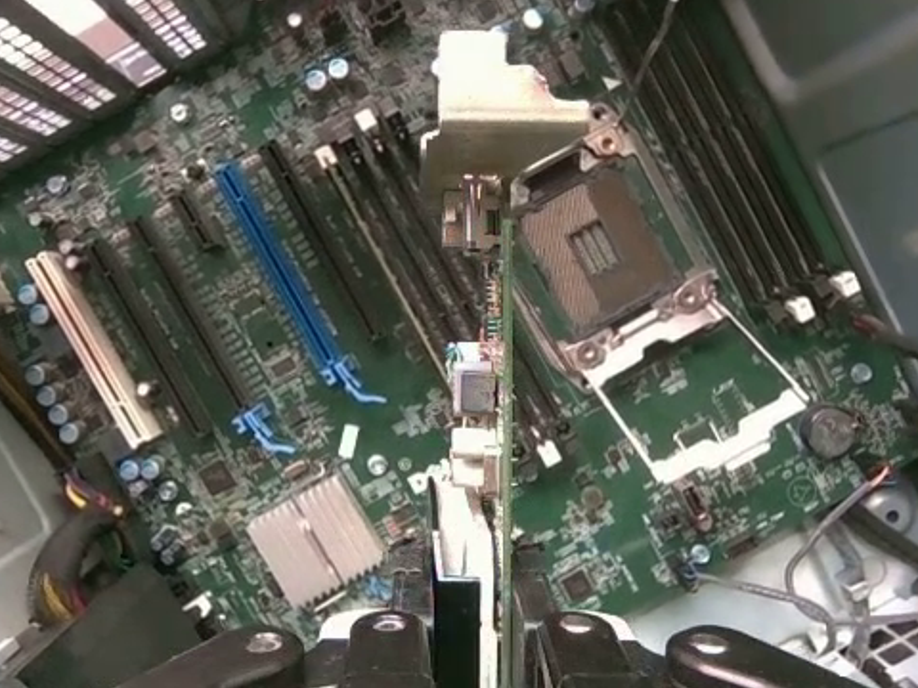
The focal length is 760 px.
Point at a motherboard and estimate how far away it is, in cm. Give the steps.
Location: (245, 316)
Opposite edges: (134, 503), (773, 119)
Span in the image = sqrt((773 - 134)**2 + (503 - 119)**2) = 746 px
Real span ~ 30.8 cm
Depth = focal length * real span / span in the image = 760 * 30.8 / 746 = 31.4 cm
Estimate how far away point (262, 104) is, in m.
0.30
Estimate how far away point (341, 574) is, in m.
0.31
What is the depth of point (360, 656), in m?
0.10
